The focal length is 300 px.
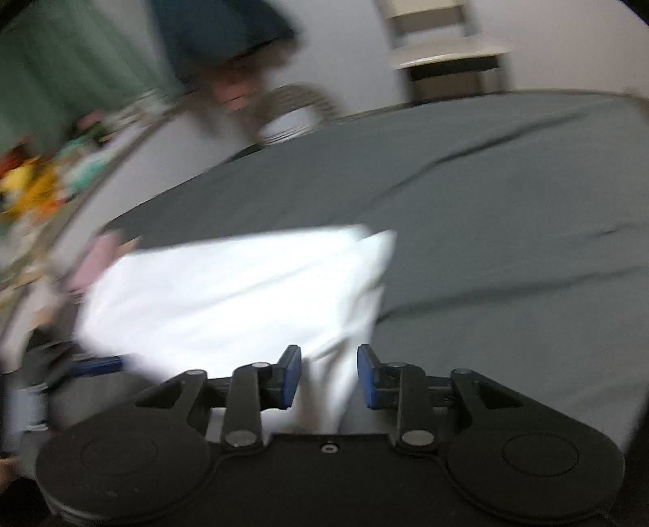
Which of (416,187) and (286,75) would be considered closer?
(416,187)

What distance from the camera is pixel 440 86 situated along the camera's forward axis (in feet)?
3.532

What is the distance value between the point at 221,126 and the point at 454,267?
160.1cm

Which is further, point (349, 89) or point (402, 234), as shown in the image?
point (349, 89)

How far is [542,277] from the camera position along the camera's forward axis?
170 millimetres

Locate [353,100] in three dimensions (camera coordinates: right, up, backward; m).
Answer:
(0.123, 0.962, -1.405)

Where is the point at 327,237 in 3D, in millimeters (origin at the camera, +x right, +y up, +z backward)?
(-3, 37, -259)

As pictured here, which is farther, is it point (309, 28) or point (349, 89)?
point (349, 89)

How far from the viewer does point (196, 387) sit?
0.079 metres

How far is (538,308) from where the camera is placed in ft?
0.526

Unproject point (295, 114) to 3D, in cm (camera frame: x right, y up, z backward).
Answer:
(-16.5, 77.3, -125.0)

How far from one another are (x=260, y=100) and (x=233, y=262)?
1.496 meters

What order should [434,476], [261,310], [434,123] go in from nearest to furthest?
[434,476] → [261,310] → [434,123]

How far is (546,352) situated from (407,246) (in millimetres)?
133

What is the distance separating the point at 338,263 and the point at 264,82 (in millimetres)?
1600

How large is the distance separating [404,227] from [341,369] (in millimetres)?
130

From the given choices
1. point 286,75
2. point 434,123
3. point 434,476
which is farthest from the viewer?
point 286,75

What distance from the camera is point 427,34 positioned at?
97.3 centimetres

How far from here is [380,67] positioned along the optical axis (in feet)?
3.995

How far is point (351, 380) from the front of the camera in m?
0.184

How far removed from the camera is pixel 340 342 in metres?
0.193

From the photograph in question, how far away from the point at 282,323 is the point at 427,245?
0.126 meters

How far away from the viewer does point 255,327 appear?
22.0cm
